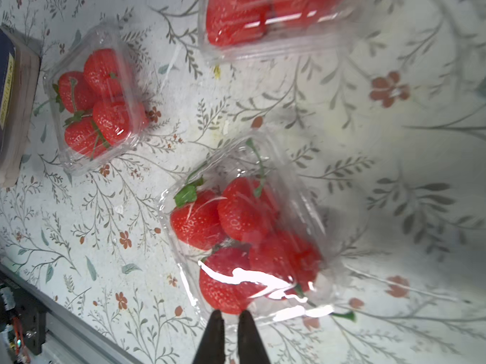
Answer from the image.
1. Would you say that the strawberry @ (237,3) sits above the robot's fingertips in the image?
Yes.
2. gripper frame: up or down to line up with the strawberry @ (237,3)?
Up.
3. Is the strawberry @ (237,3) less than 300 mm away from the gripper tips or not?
Yes.
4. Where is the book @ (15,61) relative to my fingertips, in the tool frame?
275 mm to the left, then 84 mm up, then 269 mm forward.
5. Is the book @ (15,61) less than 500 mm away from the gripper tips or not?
Yes.
